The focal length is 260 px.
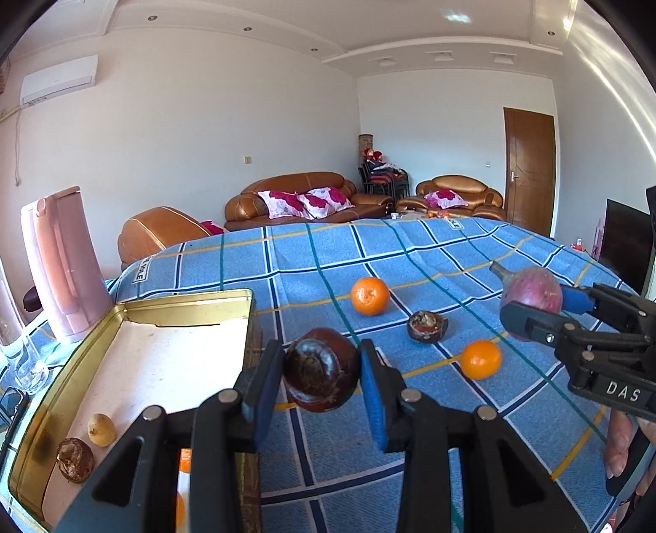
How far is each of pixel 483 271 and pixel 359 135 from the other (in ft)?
15.069

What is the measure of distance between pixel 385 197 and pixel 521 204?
2308mm

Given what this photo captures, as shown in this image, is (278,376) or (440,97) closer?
(278,376)

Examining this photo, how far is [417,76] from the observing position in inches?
131.17

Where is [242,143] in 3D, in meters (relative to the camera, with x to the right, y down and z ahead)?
(-0.957, -1.411, 2.588)

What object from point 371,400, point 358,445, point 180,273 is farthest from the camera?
point 180,273

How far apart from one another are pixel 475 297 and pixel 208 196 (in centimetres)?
267.4

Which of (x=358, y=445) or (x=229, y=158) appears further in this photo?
(x=229, y=158)

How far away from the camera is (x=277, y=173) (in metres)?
3.066

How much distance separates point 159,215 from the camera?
1169 millimetres

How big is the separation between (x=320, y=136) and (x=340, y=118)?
653 millimetres

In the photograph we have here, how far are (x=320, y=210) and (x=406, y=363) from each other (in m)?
2.545

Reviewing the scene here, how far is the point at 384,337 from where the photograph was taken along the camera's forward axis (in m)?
0.263

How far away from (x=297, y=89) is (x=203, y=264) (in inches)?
141.75

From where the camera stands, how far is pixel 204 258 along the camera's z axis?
1.299ft

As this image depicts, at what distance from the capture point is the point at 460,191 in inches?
130.09

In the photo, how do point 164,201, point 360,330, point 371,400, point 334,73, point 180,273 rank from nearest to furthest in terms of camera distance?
point 371,400, point 360,330, point 180,273, point 164,201, point 334,73

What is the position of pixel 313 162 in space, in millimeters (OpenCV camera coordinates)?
(-198, -1510, 3519)

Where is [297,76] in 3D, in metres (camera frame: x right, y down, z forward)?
(-0.406, -2.714, 2.917)

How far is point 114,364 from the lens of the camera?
19.5cm

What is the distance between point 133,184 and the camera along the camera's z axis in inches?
69.06

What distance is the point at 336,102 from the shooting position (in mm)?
3623

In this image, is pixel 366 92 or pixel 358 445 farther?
pixel 366 92
